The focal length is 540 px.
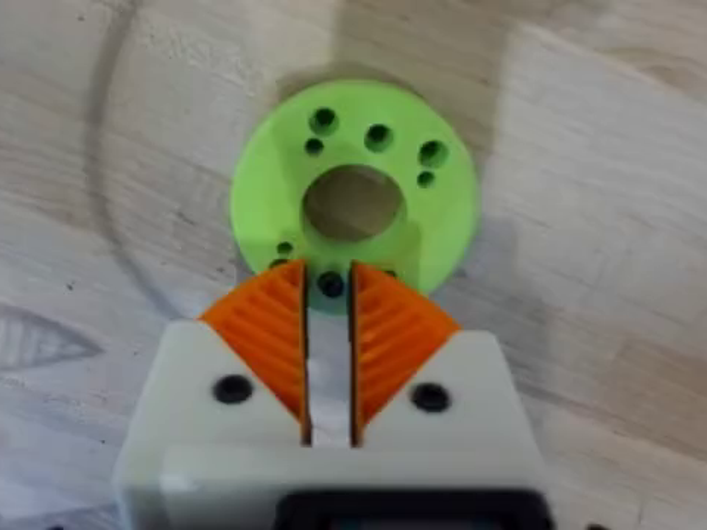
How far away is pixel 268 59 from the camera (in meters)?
0.187

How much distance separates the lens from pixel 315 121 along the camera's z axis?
199 mm

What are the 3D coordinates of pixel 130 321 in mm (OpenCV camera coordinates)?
(-99, 25, 233)

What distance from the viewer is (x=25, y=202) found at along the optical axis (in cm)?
20.7

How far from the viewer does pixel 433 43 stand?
18.7 cm

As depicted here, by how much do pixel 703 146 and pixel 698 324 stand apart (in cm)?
8.0

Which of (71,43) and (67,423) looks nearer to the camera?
(71,43)

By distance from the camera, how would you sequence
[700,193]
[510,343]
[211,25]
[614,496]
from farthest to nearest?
1. [614,496]
2. [510,343]
3. [700,193]
4. [211,25]

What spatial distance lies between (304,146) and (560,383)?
0.159 meters

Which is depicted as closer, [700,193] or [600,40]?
[600,40]

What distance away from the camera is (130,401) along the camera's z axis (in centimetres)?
25.3

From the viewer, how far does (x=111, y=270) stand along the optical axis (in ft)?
0.727

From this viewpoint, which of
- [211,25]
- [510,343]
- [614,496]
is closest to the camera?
[211,25]

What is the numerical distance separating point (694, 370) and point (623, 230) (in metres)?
0.082

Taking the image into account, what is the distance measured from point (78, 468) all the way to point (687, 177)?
0.309 m

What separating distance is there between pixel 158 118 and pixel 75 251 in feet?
0.226

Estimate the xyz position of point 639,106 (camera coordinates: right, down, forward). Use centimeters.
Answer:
(10.2, -5.7, 19.9)

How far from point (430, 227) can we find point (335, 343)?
0.226 feet

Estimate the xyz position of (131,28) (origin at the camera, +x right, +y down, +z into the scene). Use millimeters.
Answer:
(-77, -82, 181)

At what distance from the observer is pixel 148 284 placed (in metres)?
0.225

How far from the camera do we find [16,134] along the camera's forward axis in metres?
0.195

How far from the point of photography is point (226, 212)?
21.2cm

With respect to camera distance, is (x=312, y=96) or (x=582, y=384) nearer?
(x=312, y=96)
